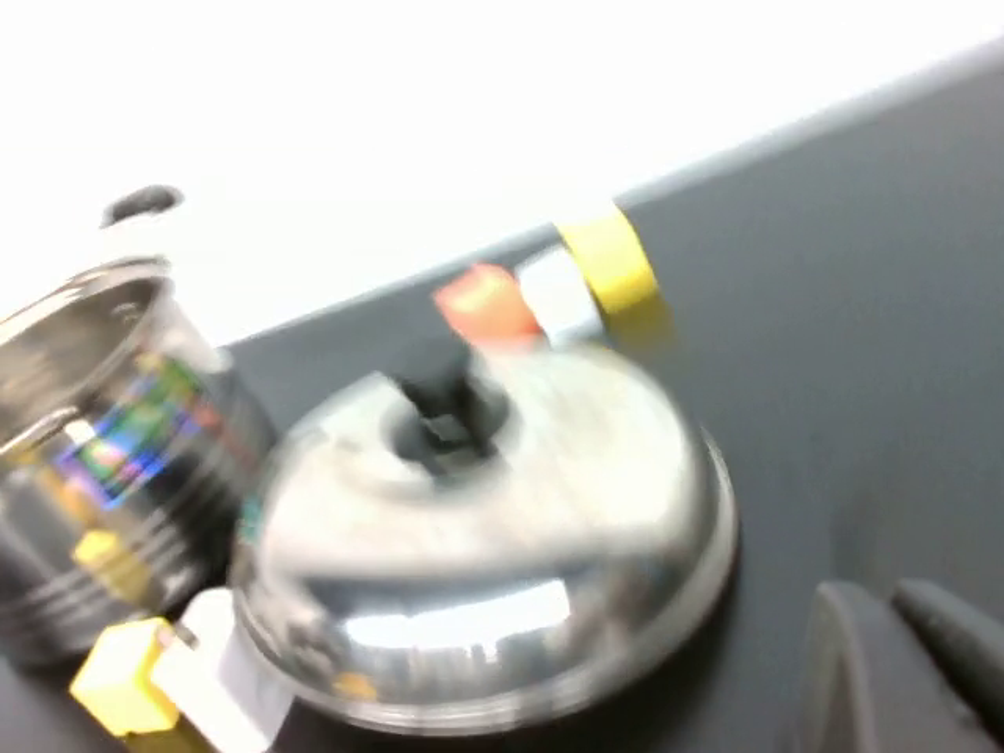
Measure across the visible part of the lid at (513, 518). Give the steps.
Actual size ~ 18.9 cm
Endpoints: (271, 664), (683, 417)
Size in pixels = sqrt((683 - 271)**2 + (664 - 417)**2) = 480 px
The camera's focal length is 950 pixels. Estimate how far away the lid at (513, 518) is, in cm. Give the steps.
Distance from the camera = focal length * actual size / size in pixels = 950 * 18.9 / 480 = 37.4 cm
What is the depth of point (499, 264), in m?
0.68
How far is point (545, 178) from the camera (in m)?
0.68
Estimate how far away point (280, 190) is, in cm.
70.8
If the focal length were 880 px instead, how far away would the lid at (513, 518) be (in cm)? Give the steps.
Distance from the camera = focal length * actual size / size in pixels = 880 * 18.9 / 480 = 34.6 cm
